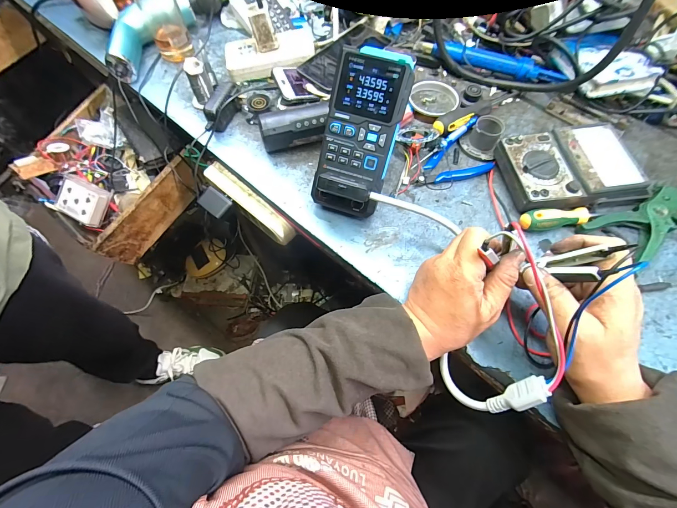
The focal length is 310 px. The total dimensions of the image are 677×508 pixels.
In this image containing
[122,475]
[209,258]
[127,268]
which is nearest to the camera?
[122,475]

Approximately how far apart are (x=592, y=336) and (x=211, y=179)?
50.7 centimetres

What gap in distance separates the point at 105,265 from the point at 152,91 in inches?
37.53

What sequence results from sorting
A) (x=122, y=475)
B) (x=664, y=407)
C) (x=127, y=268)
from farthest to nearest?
1. (x=127, y=268)
2. (x=664, y=407)
3. (x=122, y=475)

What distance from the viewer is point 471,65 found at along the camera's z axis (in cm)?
53.9

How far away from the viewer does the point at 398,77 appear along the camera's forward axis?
341 mm

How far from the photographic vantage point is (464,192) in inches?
17.72

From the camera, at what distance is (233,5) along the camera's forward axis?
1.933 ft

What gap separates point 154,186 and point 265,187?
0.27 metres

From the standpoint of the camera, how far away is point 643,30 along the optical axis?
477 mm

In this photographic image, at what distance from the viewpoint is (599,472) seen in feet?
0.90

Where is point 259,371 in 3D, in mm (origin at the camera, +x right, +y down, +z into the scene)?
(-74, 108, 290)

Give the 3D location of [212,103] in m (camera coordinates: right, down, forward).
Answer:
(-0.189, -0.226, 0.470)

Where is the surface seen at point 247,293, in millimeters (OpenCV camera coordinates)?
(-314, 135, 1074)

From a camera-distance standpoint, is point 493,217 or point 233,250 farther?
point 233,250

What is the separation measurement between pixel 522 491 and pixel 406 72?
94.2 centimetres

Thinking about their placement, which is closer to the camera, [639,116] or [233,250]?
[639,116]

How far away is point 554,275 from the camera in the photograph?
0.918 ft

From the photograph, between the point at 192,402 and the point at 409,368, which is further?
the point at 409,368

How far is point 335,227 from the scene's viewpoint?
0.42 metres

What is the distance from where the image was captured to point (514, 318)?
14.41 inches

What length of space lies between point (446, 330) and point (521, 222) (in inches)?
8.46

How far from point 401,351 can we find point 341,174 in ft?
0.72
